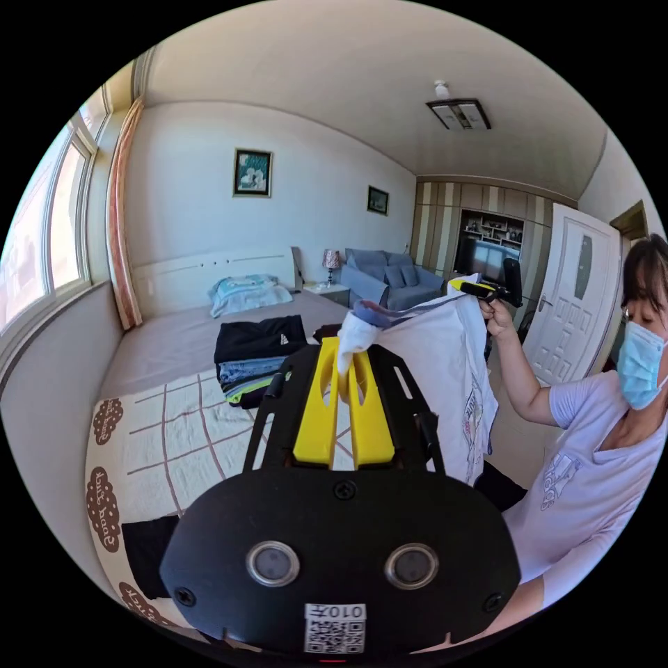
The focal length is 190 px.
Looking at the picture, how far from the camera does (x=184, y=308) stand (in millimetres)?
1734

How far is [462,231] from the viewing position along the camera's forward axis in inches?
128.83

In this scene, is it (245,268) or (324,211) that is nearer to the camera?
(245,268)

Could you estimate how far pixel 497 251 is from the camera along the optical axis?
2848 millimetres

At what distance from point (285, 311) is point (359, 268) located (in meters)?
1.57

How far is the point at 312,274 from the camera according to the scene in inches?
108.54

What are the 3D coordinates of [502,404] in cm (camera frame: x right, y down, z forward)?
(179.4, 69.5, 158.0)

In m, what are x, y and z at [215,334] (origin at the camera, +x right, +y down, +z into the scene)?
(-0.920, -0.046, 1.302)

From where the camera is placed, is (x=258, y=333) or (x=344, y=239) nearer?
(x=258, y=333)

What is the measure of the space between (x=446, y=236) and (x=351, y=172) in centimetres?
238.7

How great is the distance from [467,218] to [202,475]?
5289 mm

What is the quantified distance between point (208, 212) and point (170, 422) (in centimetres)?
213.9

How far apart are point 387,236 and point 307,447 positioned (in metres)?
4.10

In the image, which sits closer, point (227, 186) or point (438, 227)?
point (227, 186)

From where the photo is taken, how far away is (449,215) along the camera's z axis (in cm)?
319.0

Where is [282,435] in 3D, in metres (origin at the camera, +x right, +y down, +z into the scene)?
(-0.021, 0.036, 0.067)

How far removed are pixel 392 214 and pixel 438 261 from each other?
1430 millimetres

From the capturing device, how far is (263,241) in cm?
214.1

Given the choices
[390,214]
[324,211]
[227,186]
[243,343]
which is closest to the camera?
[243,343]

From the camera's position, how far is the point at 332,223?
2625 mm

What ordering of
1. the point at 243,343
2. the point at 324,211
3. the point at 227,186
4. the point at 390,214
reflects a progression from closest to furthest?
1. the point at 243,343
2. the point at 227,186
3. the point at 324,211
4. the point at 390,214

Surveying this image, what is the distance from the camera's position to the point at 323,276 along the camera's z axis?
9.441ft

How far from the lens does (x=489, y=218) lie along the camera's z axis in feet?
9.16
